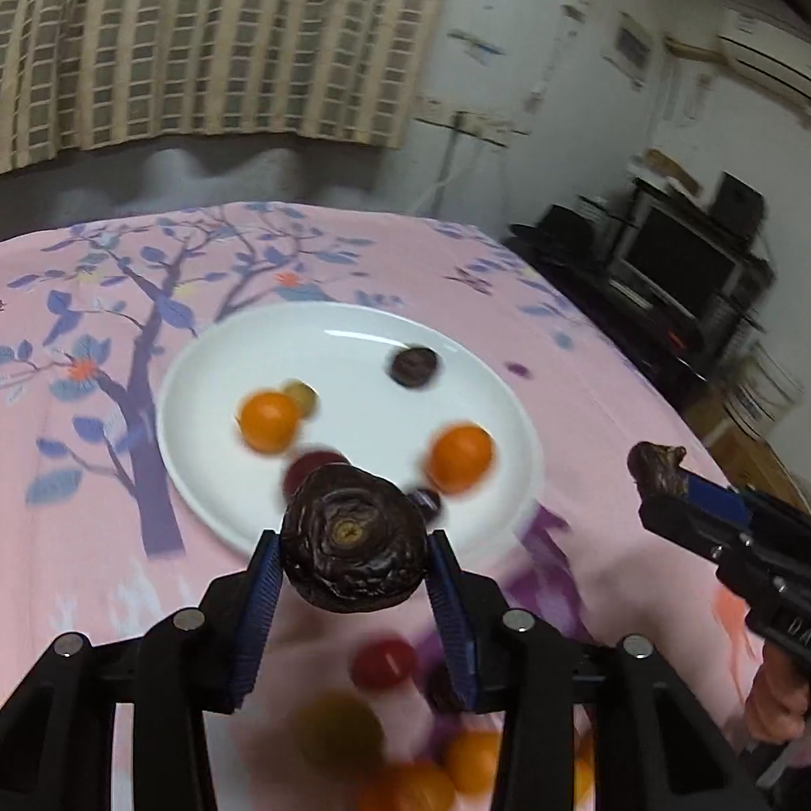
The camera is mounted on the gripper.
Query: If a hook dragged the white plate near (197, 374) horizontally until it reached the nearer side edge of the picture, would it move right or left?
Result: Left
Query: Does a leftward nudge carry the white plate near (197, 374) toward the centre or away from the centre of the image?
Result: Away from the centre
